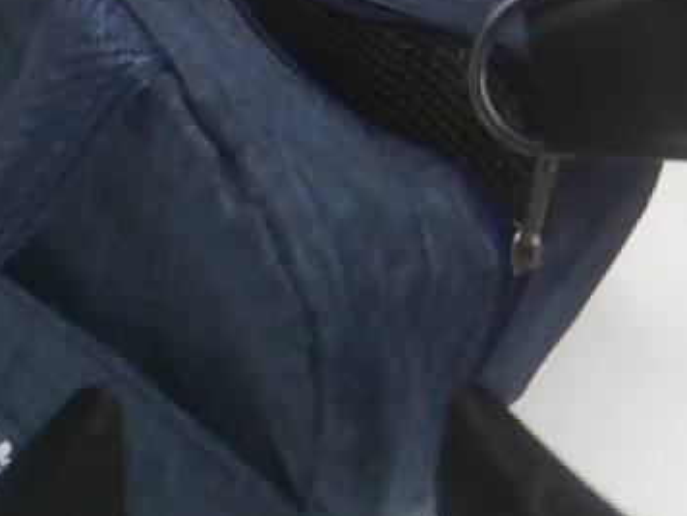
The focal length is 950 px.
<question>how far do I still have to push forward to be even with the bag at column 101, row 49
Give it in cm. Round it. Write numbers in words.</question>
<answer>Three centimetres</answer>
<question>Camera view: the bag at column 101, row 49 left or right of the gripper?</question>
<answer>Left</answer>
